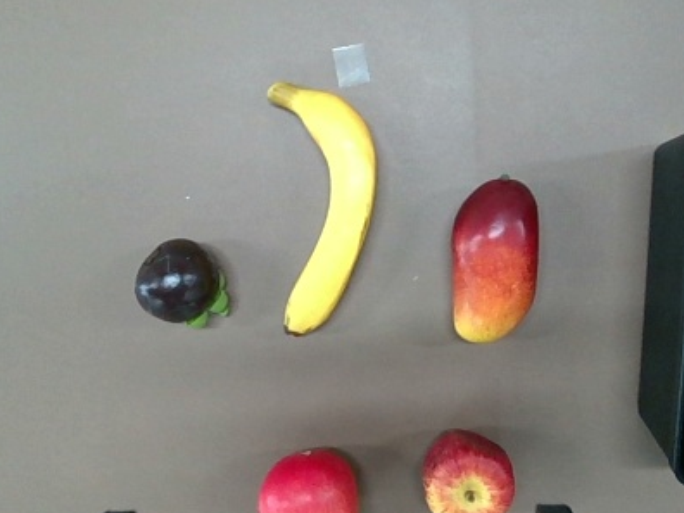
Moving the banana @ (x=337, y=128) over to the oval fruit @ (x=494, y=232) requires a horizontal shift in the frame to the right.
the on-screen vertical direction for getting the banana @ (x=337, y=128) to the oval fruit @ (x=494, y=232) is down
